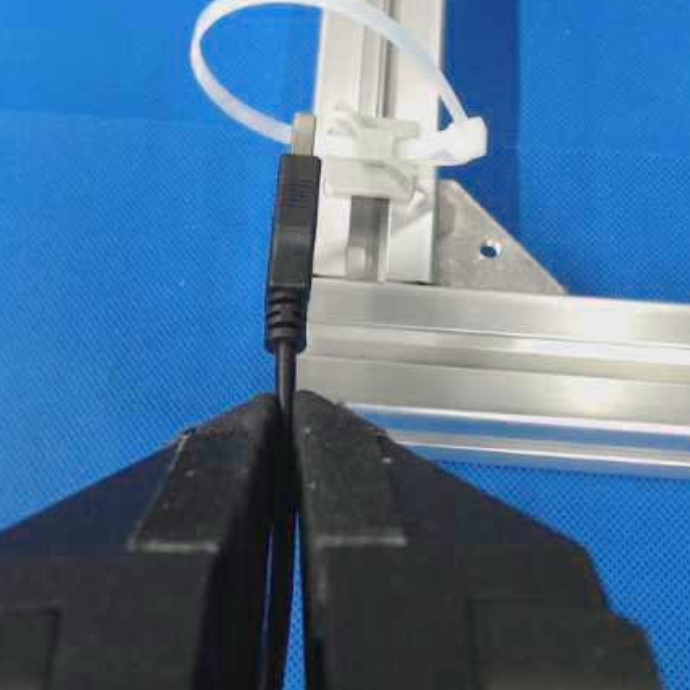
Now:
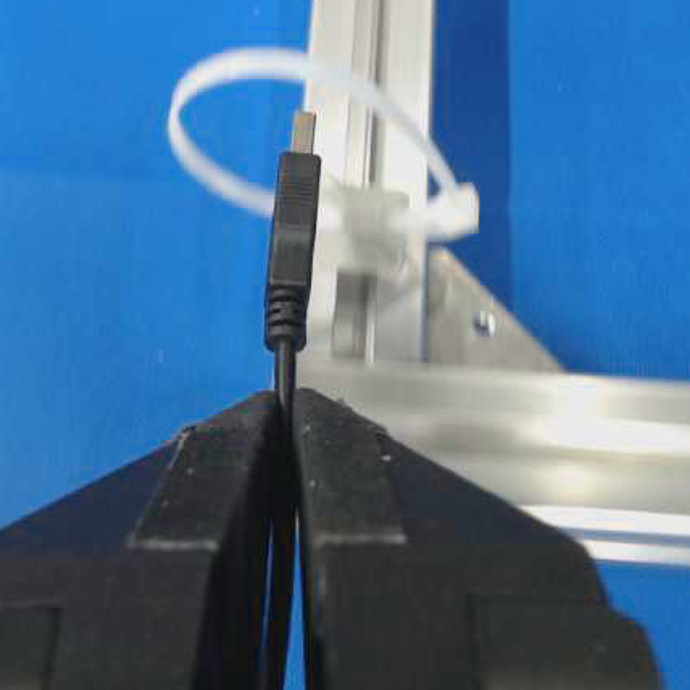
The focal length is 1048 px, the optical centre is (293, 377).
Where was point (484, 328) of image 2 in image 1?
[491, 252]
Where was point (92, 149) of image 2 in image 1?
[112, 84]
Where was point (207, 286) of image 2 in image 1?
[224, 216]
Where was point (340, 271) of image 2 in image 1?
[354, 197]
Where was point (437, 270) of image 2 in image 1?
[447, 196]
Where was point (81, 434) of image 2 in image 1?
[105, 357]
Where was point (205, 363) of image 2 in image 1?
[223, 289]
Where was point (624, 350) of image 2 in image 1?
[628, 276]
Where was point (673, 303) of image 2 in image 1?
[675, 231]
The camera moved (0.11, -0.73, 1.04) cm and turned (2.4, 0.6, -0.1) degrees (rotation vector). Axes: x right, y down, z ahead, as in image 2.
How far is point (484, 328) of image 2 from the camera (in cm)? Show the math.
Same point in image 1: (491, 252)
Lens distortion: small
Corrected for the turn = (491, 252) rotated by (-2.4, -0.6, 0.1) degrees = (479, 297)
Disparity in y = 297 − 328 = -31 px
Pixels from centre = 297 − 377 = -80 px
Depth = (focal length × move down − pixels from centre × move ahead) ÷ disparity = (1048 × (-0.73) − (-80) × 1.04) ÷ (-31) = (-765.04 − (-83.2)) ÷ (-31) = -681.84 ÷ (-31) = 22.0 cm
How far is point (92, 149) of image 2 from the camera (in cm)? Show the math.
Same point in image 1: (112, 84)
Lens distortion: small
Corrected for the turn = (112, 84) rotated by (-2.4, -0.6, 0.1) degrees = (103, 130)
Disparity in y = 130 − 149 = -19 px
Pixels from centre = 130 − 377 = -247 px
Depth = (focal length × move down − pixels from centre × move ahead) ÷ disparity = (1048 × (-0.73) − (-247) × 1.04) ÷ (-19) = (-765.04 − (-256.88)) ÷ (-19) = -508.16 ÷ (-19) = 26.7 cm
